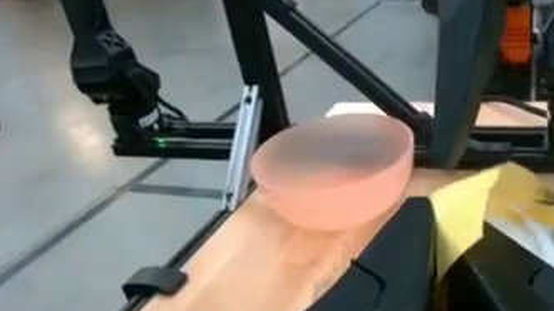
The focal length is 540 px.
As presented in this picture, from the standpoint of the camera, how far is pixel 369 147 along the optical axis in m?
0.604

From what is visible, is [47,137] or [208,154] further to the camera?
[47,137]

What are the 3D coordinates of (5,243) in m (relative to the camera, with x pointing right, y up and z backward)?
(-1.114, -0.363, -2.518)

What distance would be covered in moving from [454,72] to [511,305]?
0.087 metres

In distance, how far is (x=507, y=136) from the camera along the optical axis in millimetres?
590

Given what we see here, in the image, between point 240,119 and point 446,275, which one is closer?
point 446,275

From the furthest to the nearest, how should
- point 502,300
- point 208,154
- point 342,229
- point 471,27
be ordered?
point 208,154
point 342,229
point 471,27
point 502,300

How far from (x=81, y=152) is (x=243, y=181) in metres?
2.796

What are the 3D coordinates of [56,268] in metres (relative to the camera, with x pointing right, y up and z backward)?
(-0.816, -0.423, -2.243)

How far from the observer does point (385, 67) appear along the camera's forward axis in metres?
3.106

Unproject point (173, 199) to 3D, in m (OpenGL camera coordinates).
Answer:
(-0.443, -0.193, -2.524)

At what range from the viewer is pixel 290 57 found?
141.56 inches

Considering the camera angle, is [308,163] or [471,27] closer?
[471,27]

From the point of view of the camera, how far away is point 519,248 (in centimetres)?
7.5

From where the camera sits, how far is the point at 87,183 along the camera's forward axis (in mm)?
2877

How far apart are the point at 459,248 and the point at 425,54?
10.728 ft

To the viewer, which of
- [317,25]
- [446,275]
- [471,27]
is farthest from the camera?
[317,25]

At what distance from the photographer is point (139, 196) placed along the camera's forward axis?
2614mm

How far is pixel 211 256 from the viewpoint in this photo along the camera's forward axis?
57.0cm

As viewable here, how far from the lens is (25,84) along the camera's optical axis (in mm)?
4646

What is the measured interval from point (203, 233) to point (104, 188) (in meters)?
2.301

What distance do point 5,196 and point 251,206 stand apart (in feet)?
8.732

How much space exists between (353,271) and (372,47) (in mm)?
3582
